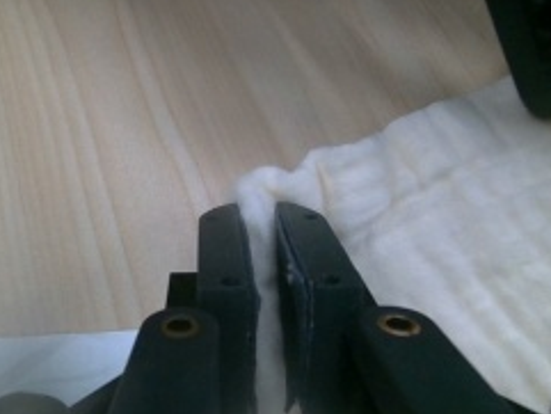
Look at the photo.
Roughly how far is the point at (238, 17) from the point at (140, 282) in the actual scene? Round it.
About 9 centimeters.

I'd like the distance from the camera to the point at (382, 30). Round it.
About 15 centimeters.

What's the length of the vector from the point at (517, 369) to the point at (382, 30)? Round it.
About 10 centimeters.

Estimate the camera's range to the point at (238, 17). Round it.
About 15 centimeters.

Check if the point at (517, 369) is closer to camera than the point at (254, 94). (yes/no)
Yes.

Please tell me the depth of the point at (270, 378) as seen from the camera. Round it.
About 9 centimeters.

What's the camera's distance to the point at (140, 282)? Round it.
About 11 centimeters.

